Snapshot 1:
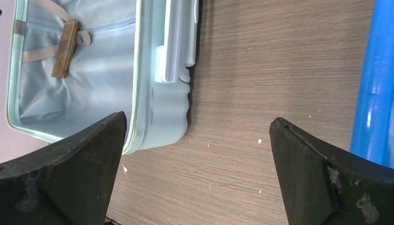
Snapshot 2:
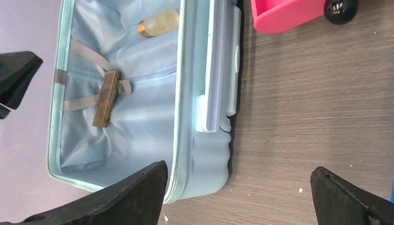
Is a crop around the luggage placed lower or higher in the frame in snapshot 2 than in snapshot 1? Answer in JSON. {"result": "lower"}
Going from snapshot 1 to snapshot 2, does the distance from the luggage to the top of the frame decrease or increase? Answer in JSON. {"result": "increase"}
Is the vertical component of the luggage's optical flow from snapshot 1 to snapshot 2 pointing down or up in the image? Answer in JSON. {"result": "down"}
